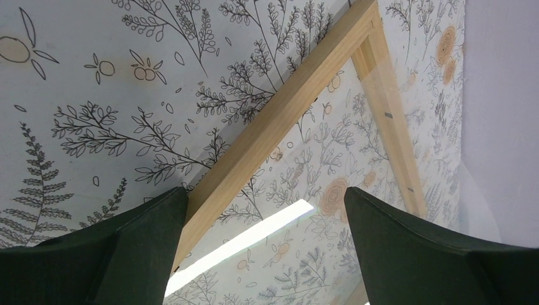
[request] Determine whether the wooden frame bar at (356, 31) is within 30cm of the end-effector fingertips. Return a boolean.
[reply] True
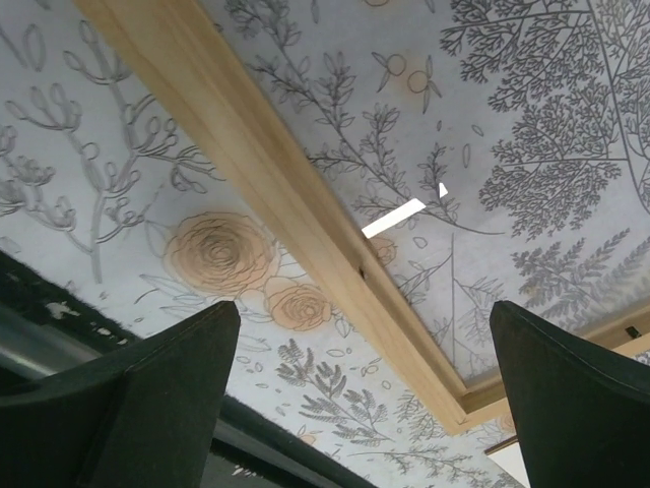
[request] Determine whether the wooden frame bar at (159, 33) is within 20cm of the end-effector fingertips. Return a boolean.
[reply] True
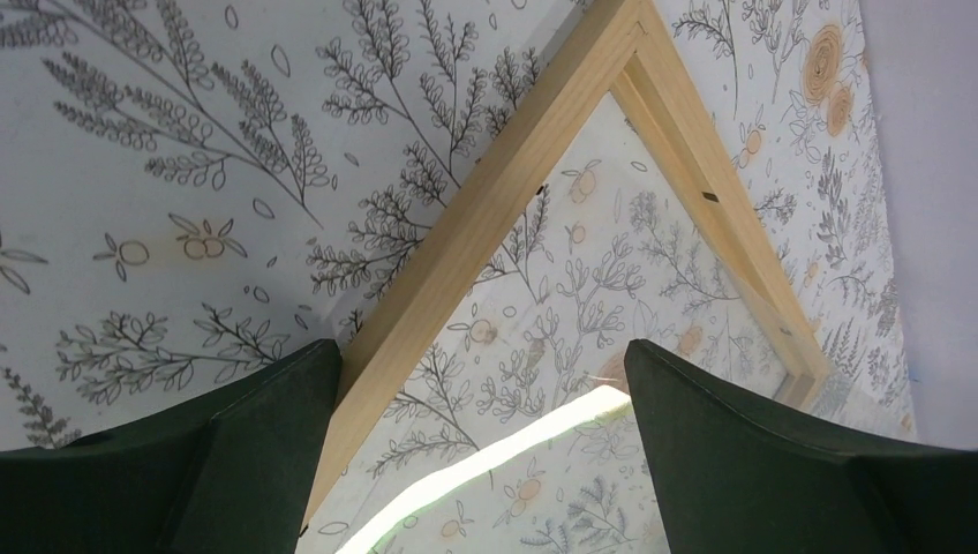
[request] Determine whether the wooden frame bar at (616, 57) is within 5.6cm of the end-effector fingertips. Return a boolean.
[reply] False
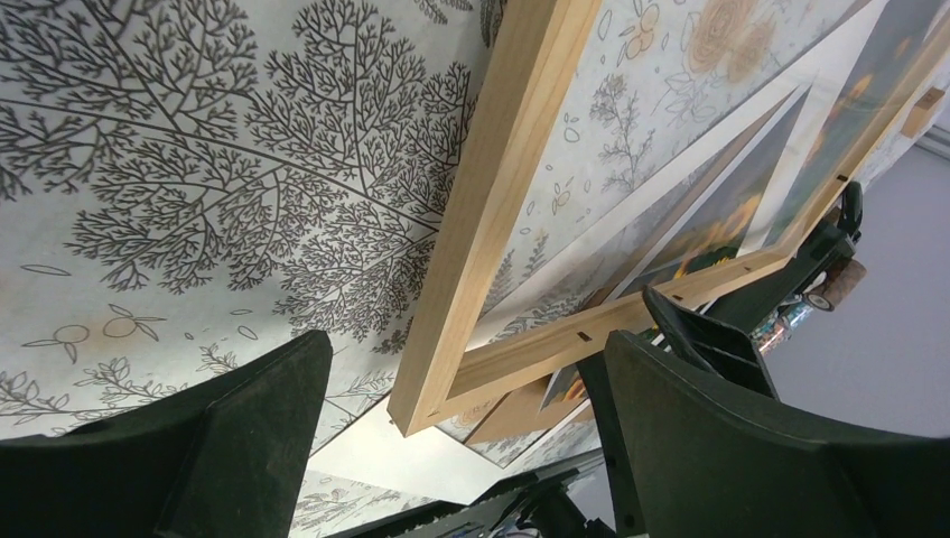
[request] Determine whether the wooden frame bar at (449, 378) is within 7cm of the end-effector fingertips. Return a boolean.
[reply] True
